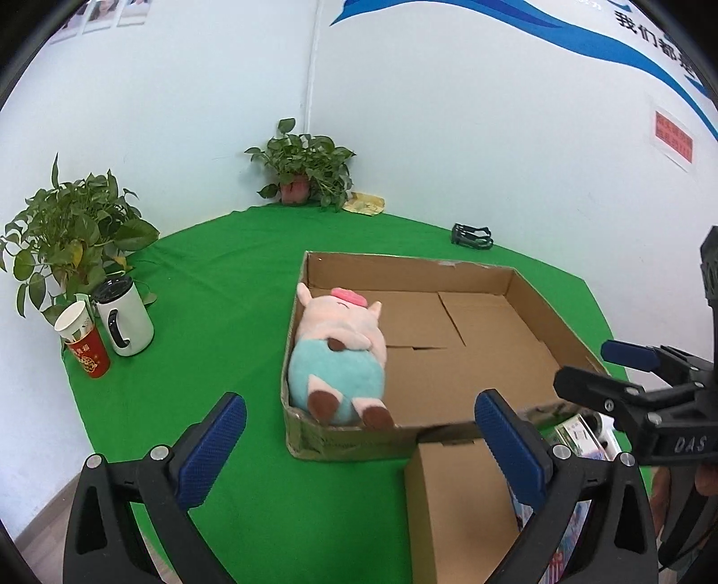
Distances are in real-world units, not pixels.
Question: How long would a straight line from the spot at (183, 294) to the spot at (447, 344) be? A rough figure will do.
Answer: approx 541 millimetres

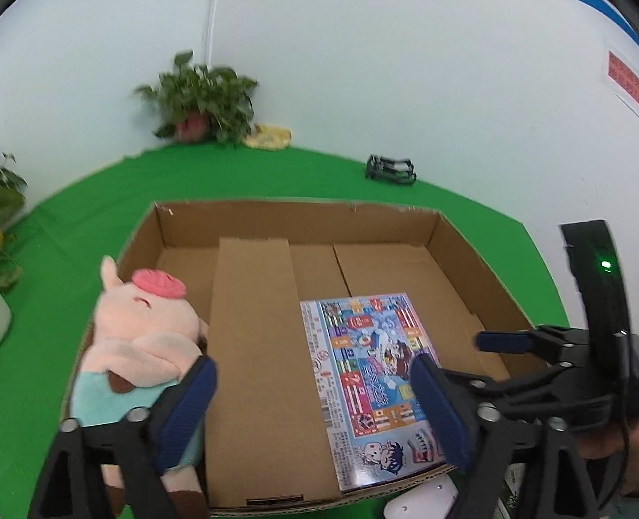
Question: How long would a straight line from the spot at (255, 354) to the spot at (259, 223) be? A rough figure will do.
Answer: approx 257 millimetres

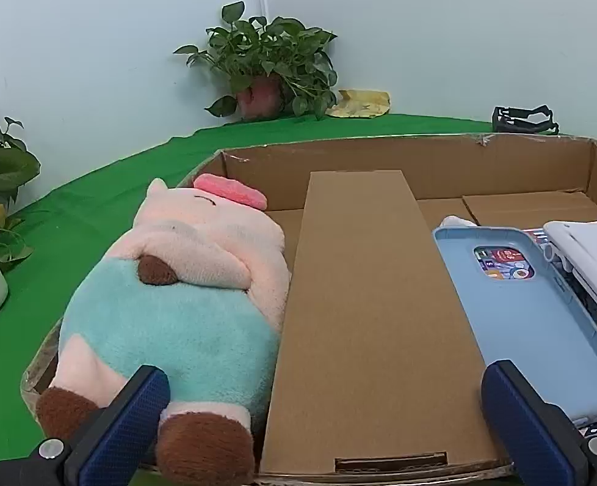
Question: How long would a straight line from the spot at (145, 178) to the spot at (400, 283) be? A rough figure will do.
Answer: approx 718 millimetres

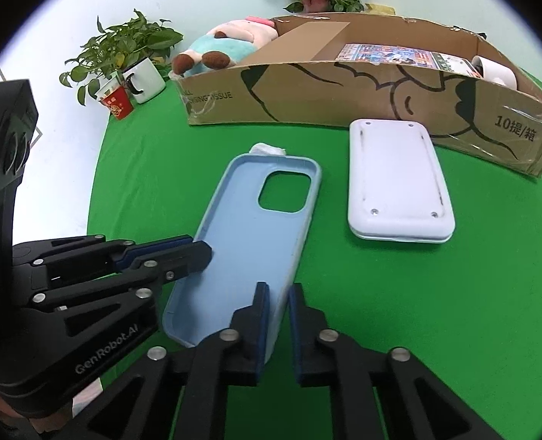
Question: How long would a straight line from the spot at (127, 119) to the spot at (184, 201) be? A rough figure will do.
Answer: approx 406 millimetres

